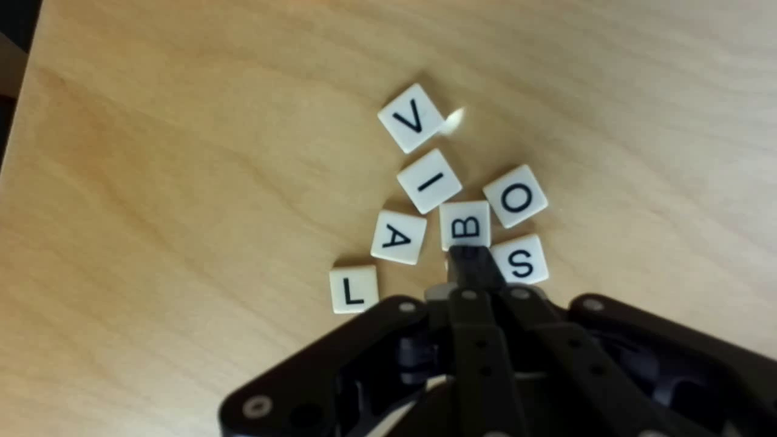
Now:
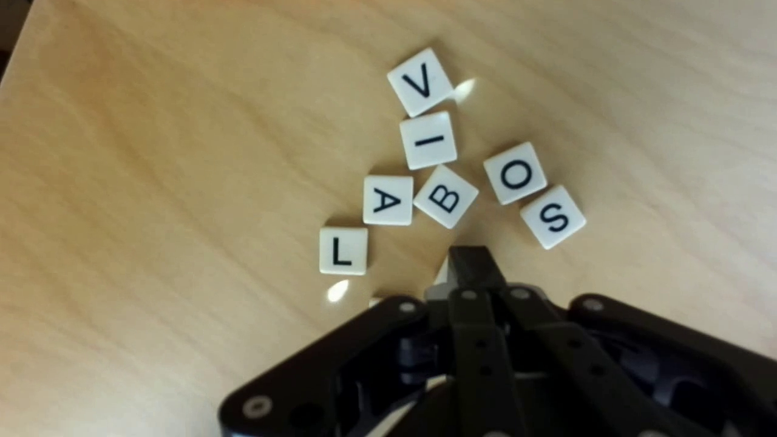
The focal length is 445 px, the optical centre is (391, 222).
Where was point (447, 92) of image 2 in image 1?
[438, 124]
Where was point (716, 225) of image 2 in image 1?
[722, 223]
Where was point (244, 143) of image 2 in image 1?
[245, 196]
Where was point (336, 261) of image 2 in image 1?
[349, 300]
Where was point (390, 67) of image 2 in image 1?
[379, 106]
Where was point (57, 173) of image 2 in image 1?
[67, 245]
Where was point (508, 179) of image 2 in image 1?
[509, 203]
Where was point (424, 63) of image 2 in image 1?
[412, 99]
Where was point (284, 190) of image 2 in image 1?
[289, 237]
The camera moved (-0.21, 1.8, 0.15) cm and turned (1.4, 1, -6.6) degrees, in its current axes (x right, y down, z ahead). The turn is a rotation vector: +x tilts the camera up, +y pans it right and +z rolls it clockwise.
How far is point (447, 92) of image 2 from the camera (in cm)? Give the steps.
Same point in image 1: (438, 124)
Lens distortion: small
Without the rotation = (438, 124) rotated by (-1.4, -1, 6.6) degrees = (440, 141)
Parallax in y = 141 - 92 = 49 px
Pixels from centre = 141 - 222 = -81 px
Depth = (focal length * move down - pixels from centre * move ahead) / parallax = (445 * 1.8 - (-81) * 0.15) / 49 = (801 - (-12.15)) / 49 = 813.15 / 49 = 16.6 cm
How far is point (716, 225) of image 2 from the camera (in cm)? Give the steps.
Same point in image 1: (722, 223)
Lens distortion: small
Without the rotation = (722, 223) rotated by (-1.4, -1, 6.6) degrees = (708, 271)
Parallax in y = 271 - 225 = 46 px
Pixels from centre = 271 - 222 = 49 px
Depth = (focal length * move down - pixels from centre * move ahead) / parallax = (445 * 1.8 - 49 * 0.15) / 46 = (801 - 7.35) / 46 = 793.65 / 46 = 17.3 cm
